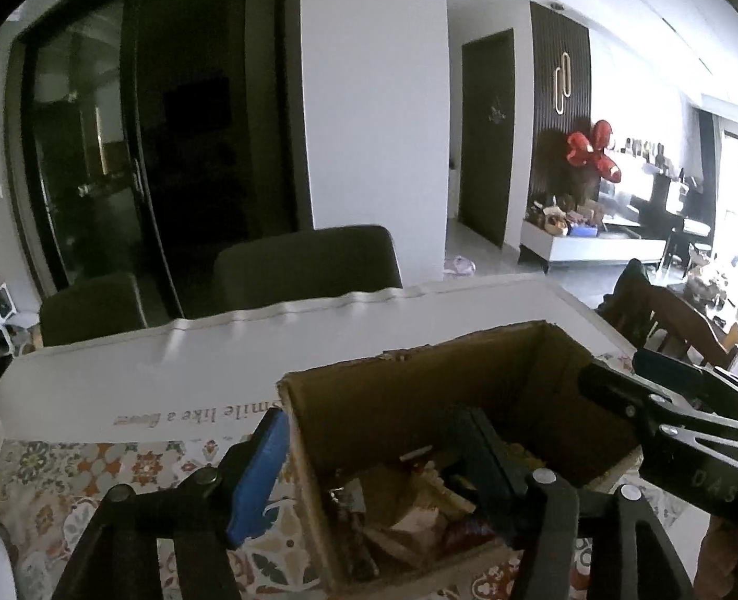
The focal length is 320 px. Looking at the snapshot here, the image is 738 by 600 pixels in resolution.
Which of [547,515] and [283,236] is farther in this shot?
[283,236]

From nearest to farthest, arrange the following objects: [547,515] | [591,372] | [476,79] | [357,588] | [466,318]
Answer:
[547,515] < [357,588] < [591,372] < [466,318] < [476,79]

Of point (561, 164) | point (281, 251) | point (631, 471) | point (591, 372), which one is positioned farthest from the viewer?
point (561, 164)

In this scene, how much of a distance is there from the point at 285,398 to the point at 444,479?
0.17 metres

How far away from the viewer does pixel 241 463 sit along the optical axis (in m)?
0.08

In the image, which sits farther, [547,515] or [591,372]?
[591,372]

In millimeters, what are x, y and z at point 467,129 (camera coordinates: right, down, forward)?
(1030, -1834, 2966)

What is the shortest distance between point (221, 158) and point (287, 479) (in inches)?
53.52

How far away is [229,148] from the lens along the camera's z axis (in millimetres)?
1204

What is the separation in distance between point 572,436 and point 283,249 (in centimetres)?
55.2

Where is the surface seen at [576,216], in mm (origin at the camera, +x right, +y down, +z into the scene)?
(1623, -695, 2090)

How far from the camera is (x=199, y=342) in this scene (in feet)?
1.63

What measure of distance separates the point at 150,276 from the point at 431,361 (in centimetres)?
155.0

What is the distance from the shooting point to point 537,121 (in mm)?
1943

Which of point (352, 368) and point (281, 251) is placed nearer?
point (352, 368)

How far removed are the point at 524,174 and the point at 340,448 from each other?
263.1 cm

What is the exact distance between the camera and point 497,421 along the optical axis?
0.31 meters

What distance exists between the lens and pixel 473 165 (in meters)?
3.02

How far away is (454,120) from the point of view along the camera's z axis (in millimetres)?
3067

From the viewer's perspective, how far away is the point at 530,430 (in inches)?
11.08

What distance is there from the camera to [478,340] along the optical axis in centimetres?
23.9

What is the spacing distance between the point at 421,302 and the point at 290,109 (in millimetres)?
939

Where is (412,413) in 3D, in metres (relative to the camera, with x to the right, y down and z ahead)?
(0.037, 0.095, 0.256)
